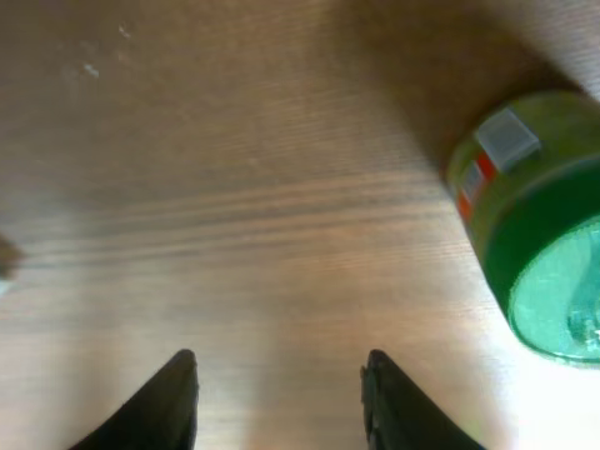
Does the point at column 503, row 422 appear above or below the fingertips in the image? Below
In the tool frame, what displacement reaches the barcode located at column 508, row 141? 8.4 cm to the right, 3.7 cm up, 7.4 cm forward
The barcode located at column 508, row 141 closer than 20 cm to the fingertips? Yes
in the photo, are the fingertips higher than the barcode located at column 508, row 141 No
